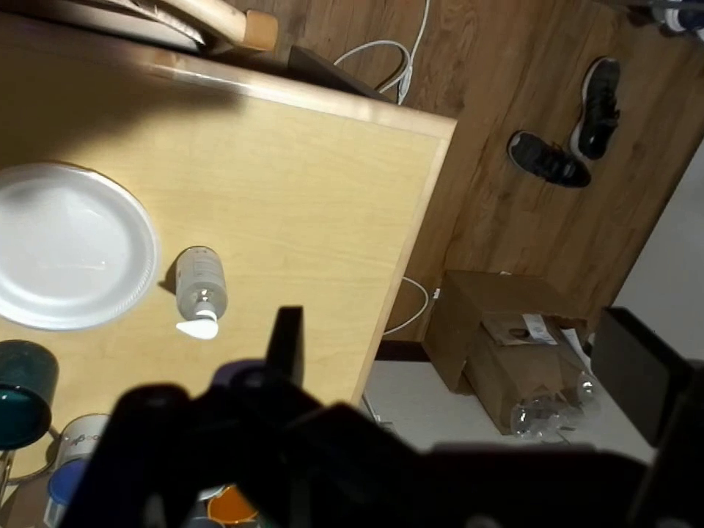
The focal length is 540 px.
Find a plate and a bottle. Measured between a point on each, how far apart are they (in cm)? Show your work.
Plate: pixel (54, 245), depth ≈ 63.3 cm
Bottle: pixel (201, 289), depth ≈ 61.1 cm
Difference across the image ≈ 18.5 cm
Depth difference = 63.3 − 61.1 = 2.2 cm
Distance = √(difference across the image² + depth difference²) = √(18.5² + 2.2²) = 18.6 cm
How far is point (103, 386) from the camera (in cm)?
75.0
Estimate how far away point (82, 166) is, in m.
0.605
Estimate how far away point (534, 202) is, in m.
1.852
